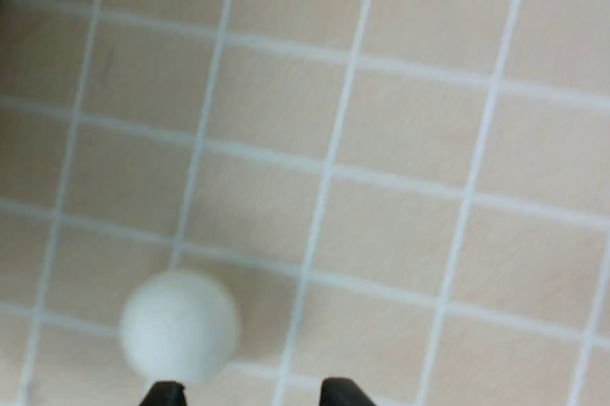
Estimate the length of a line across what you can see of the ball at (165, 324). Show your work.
True size ≈ 4.3 cm
Edges: (121, 318), (239, 334)
Size in the image = sqrt((239 - 121)^2 + (334 - 318)^2) = 119 px
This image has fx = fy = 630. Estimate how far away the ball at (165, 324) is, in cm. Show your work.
Distance from the camera = focal length * true size / size in the image = 630 * 4.3 / 119 = 22.8 cm
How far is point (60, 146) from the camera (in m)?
0.236
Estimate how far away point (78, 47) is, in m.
0.233
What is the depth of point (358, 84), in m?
0.218
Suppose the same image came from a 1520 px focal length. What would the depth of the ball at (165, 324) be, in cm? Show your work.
Distance from the camera = focal length * true size / size in the image = 1520 * 4.3 / 119 = 54.9 cm
